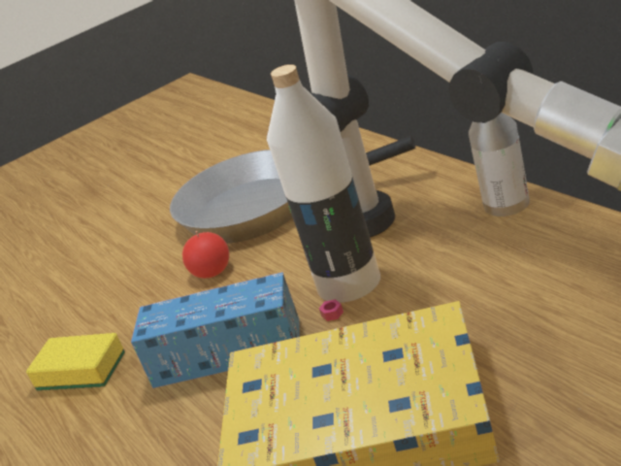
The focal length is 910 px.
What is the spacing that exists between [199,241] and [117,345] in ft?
0.630

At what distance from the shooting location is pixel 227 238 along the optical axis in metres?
1.386

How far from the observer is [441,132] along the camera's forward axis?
3.044m

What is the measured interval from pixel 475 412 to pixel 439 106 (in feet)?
8.053

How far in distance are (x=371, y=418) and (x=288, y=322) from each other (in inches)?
8.74

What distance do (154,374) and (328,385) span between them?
26.9 centimetres

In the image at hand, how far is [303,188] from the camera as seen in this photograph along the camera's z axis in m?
1.099

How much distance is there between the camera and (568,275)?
1102 millimetres

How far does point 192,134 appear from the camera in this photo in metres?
1.819

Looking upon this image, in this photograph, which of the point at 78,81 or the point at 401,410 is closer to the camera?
the point at 401,410

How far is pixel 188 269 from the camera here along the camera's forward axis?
4.287ft

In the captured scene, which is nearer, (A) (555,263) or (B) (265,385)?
(B) (265,385)

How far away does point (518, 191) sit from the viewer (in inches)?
48.65

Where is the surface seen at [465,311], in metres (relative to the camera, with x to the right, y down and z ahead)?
(0.188, 0.095, 1.098)

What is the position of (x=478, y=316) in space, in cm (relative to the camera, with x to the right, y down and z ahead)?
(20.1, 9.9, 108.3)

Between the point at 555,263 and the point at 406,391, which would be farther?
the point at 555,263

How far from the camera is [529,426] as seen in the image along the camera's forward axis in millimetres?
912

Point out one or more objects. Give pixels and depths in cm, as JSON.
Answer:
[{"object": "nut", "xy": [331, 310], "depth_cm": 115.2}, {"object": "box", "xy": [361, 397], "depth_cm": 93.2}]
